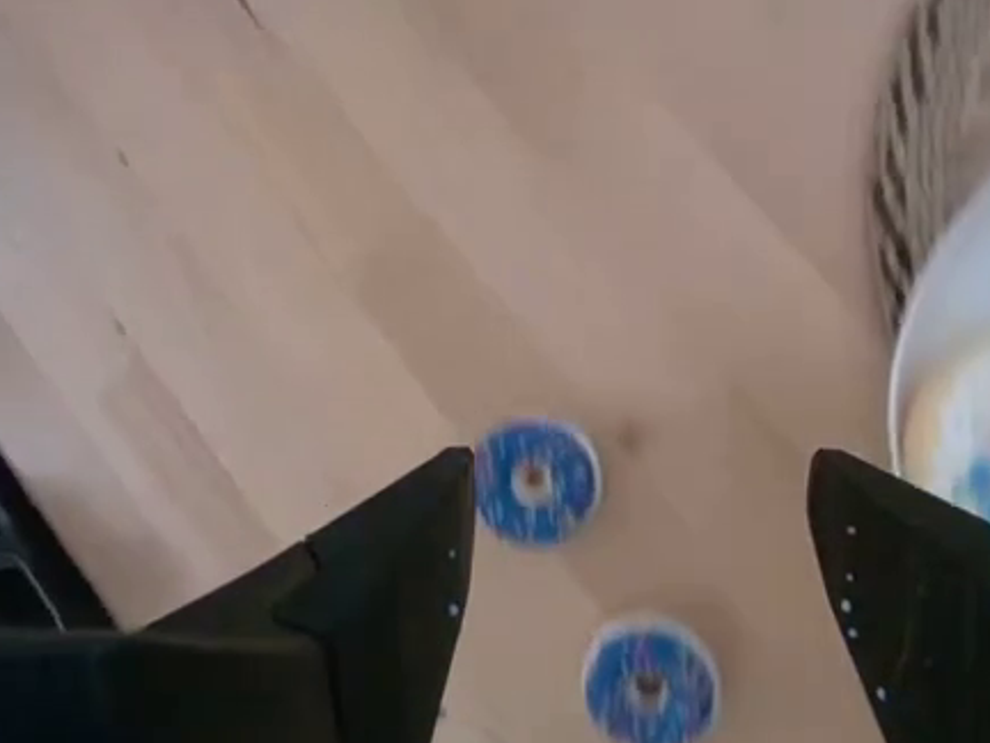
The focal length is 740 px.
From the wrist camera's point of view, how high or low is the small blue-iced donut @ (654, 682) relative to the gripper's aim, in centimetres?
=> 13.7 cm down
L/R offset to the small blue donut @ (535, 471) from the tips, in centimetres?
=> 2.7 cm left
Where does the small blue-iced donut @ (654, 682) sit laterally compared with the fingertips, in centimetres?
=> 1.5 cm right
In the direction the gripper is pointing, how far off is the small blue donut @ (535, 471), in centimetres?
=> 14.1 cm
What is the remaining forward travel for the fingers to reach the small blue-iced donut @ (654, 682), in centimetres?
=> 10.6 cm
